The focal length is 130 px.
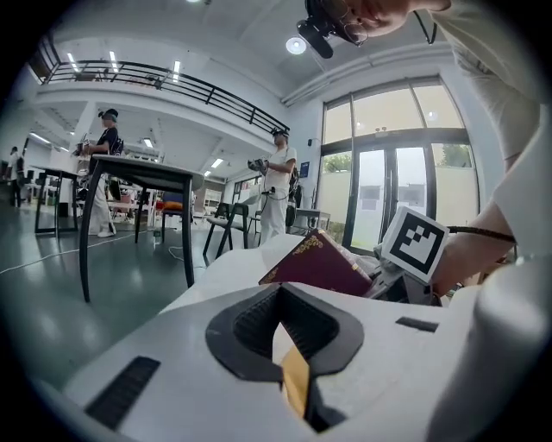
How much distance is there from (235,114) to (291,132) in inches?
74.03

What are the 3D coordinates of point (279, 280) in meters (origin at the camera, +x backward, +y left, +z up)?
(-0.236, -0.007, -0.116)

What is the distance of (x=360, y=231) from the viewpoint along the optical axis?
8.176ft

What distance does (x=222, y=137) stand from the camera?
2927 millimetres

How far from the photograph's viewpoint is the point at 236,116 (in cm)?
287.9

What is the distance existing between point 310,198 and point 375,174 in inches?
60.31

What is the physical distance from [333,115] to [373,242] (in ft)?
12.162

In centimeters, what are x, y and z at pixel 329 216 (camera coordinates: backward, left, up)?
(-219.9, -93.2, 6.2)

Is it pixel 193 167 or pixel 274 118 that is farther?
pixel 193 167

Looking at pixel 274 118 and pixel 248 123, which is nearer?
pixel 248 123

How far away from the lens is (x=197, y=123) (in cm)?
221.1

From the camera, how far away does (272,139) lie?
3322mm

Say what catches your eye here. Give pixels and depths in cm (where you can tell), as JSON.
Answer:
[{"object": "book", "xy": [315, 264], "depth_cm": 21.4}, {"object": "table", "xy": [139, 172]}]

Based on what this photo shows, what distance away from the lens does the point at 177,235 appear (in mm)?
1867

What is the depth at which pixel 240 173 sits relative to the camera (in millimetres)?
5960

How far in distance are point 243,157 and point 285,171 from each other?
12.283ft

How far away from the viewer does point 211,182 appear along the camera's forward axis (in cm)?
614.3

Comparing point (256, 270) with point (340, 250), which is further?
point (256, 270)
